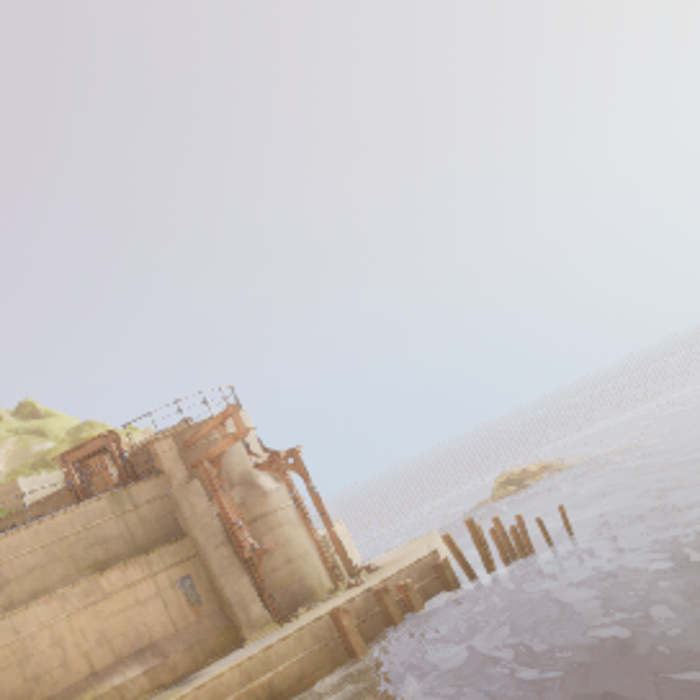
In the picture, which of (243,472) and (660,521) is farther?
(660,521)

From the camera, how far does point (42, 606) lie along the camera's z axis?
2163 centimetres

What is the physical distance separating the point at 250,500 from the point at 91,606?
6.31m

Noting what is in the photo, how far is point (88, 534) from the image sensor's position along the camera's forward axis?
23419 millimetres

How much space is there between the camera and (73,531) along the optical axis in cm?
2306

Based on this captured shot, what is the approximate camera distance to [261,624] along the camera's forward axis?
24540mm

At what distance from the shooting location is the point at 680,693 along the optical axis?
14455mm

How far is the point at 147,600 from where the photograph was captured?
2345 cm

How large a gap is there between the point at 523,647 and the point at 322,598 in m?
7.82

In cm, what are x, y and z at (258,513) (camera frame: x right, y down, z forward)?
(-312, 551, 2643)

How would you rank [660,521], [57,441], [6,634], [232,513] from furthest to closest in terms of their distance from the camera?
[57,441] > [660,521] > [232,513] > [6,634]

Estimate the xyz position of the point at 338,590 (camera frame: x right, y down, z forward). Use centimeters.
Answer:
(-53, 802, 2655)

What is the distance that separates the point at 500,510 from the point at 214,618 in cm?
2767

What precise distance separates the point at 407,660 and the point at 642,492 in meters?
16.1

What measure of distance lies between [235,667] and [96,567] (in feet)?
17.2

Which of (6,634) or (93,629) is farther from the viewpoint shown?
(93,629)

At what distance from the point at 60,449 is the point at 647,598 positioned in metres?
24.1

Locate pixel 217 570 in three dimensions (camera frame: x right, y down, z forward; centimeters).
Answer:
(-420, 695, 2467)

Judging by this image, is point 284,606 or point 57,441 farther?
point 57,441

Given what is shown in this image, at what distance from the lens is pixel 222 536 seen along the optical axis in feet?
83.2

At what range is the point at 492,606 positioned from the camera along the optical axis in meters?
26.8

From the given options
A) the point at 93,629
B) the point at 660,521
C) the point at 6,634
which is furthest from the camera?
the point at 660,521

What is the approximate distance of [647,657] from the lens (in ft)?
55.1
